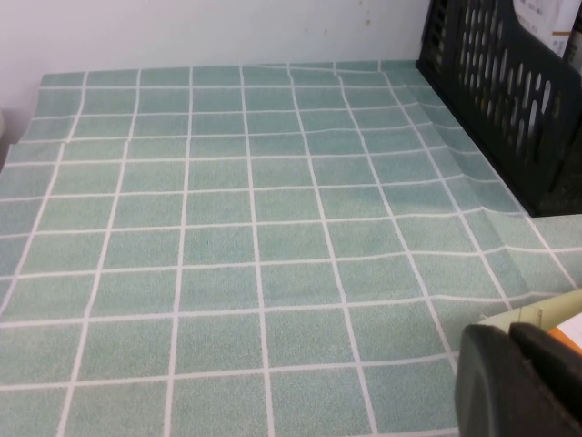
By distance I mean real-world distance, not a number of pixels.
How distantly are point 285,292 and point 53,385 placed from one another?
13.0 cm

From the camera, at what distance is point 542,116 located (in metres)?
0.376

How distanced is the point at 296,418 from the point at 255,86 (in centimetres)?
34.7

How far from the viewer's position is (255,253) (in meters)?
0.350

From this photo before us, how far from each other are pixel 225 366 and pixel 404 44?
0.417 m

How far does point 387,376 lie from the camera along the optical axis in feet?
0.927

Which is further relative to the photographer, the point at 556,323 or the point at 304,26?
the point at 304,26

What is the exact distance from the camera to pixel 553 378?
9.1 centimetres

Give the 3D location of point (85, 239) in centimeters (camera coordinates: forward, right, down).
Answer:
(35.5, -13.2, 1.0)

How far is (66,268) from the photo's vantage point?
1.097 feet

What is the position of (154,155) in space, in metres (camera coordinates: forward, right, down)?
(0.433, -0.108, -0.054)

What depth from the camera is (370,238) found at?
36.4 centimetres

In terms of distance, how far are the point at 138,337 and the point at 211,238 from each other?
0.086m

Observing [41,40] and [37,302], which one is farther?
[41,40]

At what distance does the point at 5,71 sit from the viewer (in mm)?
527

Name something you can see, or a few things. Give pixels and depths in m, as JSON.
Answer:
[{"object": "holder", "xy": [510, 100], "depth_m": 0.416}]

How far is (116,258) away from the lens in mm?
343

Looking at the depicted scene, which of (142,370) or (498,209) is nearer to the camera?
(142,370)
